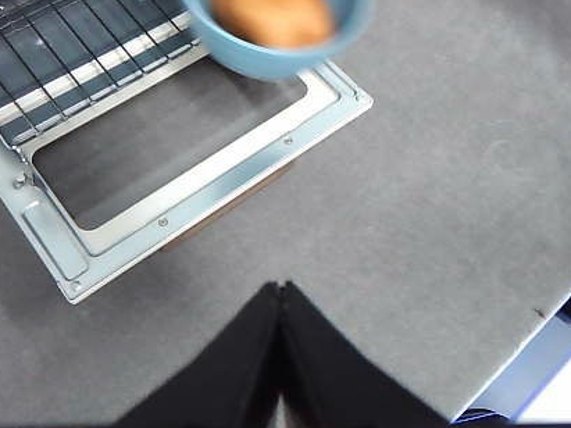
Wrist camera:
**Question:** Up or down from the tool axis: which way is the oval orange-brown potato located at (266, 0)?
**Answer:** up

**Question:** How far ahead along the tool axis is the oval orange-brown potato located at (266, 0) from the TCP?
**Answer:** 34.4 centimeters

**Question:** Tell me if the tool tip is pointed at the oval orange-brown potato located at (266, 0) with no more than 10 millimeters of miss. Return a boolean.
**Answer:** false

